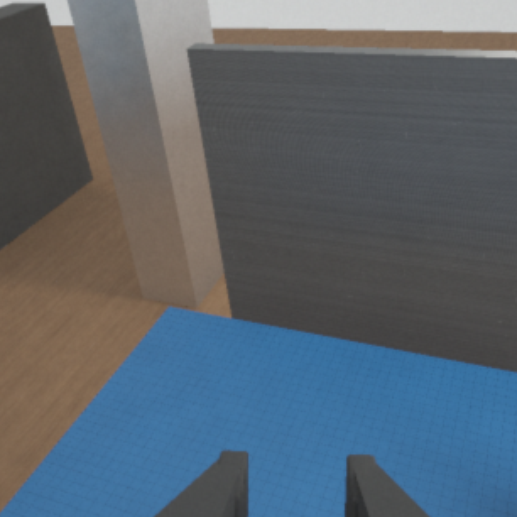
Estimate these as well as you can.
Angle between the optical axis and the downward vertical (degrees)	56
